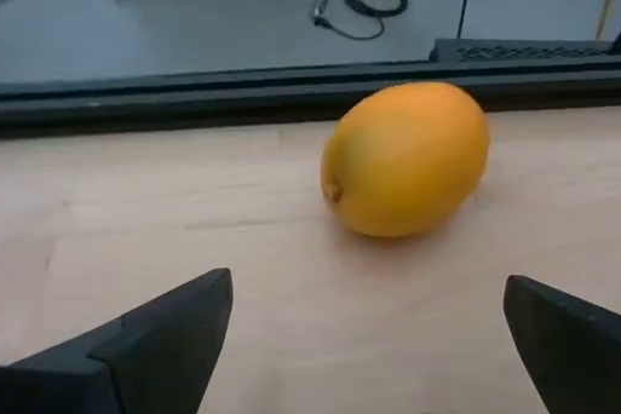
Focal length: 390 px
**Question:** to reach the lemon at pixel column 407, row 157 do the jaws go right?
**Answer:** yes

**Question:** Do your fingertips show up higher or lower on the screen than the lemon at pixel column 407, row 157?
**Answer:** In the photo, the fingertips appear lower than the lemon at pixel column 407, row 157.

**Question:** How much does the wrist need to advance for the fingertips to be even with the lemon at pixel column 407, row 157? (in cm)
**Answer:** Close to 4.6cm.

